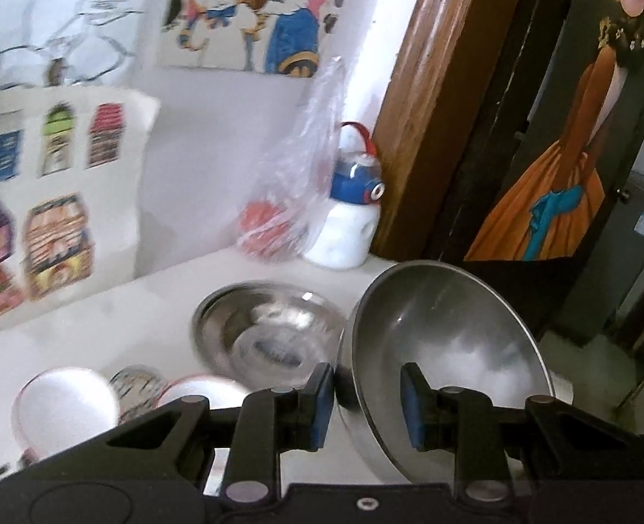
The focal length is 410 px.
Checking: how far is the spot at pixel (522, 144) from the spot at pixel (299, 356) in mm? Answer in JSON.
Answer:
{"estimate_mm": 677}
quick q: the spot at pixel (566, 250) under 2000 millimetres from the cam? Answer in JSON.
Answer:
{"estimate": true}
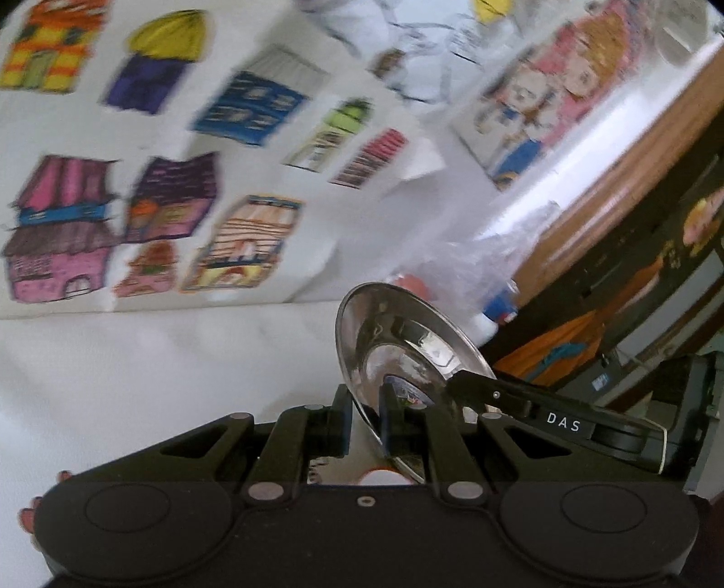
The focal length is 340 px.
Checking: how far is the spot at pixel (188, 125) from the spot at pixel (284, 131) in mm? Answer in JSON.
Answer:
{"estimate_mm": 61}
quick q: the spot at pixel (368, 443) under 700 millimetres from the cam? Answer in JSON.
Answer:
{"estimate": true}
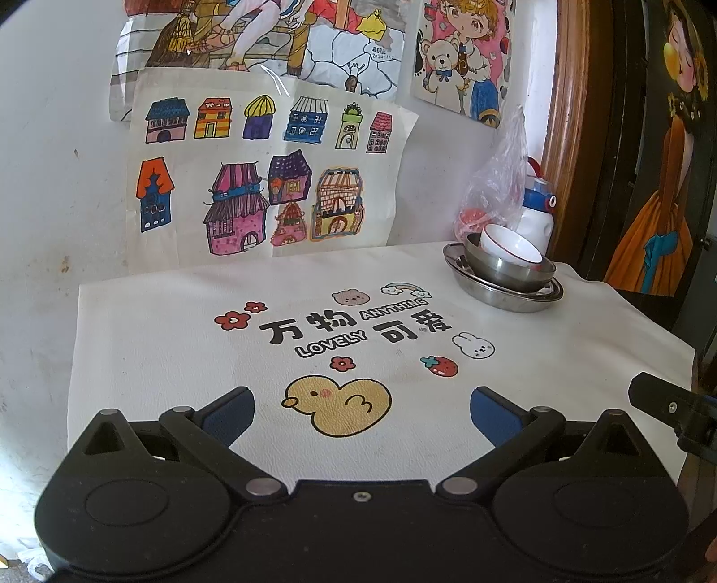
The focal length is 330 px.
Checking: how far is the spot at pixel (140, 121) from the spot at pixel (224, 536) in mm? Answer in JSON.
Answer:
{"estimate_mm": 370}
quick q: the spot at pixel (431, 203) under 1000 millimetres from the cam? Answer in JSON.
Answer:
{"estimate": true}
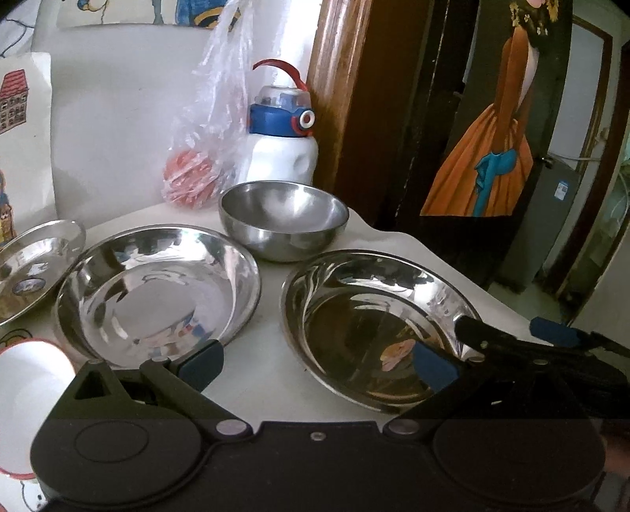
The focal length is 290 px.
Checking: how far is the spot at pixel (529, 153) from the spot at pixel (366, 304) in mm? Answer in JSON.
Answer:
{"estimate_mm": 1008}
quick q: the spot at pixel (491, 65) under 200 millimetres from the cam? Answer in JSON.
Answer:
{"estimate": false}
